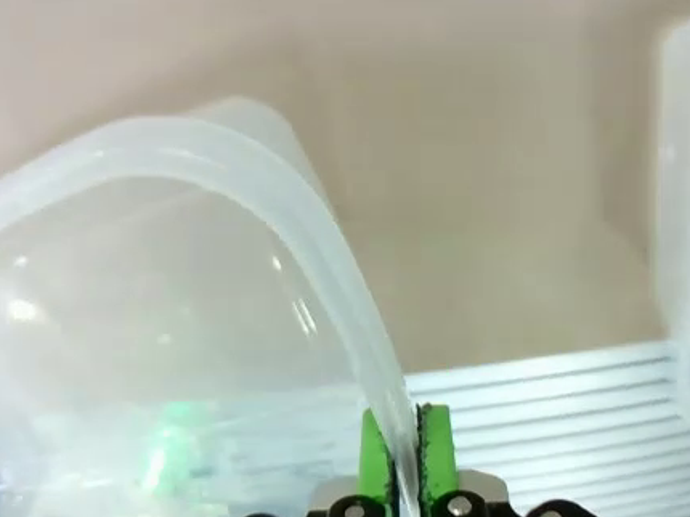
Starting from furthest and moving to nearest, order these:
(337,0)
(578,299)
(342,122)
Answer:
(578,299) → (342,122) → (337,0)

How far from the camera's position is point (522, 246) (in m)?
0.31

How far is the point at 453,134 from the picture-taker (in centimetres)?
28.5

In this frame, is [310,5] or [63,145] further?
[63,145]

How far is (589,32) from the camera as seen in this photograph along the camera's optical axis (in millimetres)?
251

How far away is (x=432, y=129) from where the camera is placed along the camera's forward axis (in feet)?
0.93

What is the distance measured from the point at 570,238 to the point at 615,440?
382mm

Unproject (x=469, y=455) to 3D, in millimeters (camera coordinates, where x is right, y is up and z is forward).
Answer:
(133, -212, 595)

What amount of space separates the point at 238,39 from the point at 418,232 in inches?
5.41

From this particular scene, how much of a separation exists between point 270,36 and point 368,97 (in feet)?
0.18

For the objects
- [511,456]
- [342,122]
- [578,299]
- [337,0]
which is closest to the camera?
[337,0]

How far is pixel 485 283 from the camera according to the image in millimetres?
325

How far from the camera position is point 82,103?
0.29 meters

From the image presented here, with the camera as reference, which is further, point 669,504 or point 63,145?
point 669,504

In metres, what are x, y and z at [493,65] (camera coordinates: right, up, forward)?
(0.070, 0.094, 0.265)

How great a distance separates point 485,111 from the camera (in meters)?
0.28

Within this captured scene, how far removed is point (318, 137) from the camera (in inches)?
11.44

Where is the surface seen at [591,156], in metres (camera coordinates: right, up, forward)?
(0.127, 0.055, 0.282)

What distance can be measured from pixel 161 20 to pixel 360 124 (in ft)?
0.37

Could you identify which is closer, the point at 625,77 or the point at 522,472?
the point at 625,77

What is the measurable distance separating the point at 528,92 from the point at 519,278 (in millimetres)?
108

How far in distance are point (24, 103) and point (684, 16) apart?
1.153 feet

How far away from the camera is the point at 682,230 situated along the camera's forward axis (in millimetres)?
297
